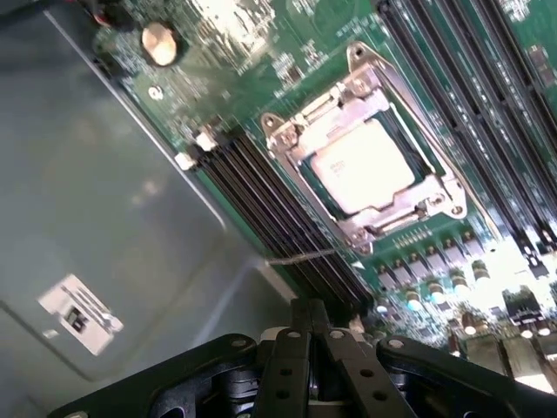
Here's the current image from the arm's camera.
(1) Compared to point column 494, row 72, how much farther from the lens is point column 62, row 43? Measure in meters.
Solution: The gap is 0.042 metres.
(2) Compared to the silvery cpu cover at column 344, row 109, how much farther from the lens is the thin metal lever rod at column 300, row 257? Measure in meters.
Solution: The gap is 0.059 metres.
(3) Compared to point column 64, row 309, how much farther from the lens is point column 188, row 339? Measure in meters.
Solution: The gap is 0.036 metres.
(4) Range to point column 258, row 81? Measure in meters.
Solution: About 0.176 metres.
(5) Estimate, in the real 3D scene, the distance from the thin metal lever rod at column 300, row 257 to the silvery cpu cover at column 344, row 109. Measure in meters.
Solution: About 0.099 metres.
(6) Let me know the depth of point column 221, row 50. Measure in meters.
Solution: Point column 221, row 50 sits about 0.174 metres away.
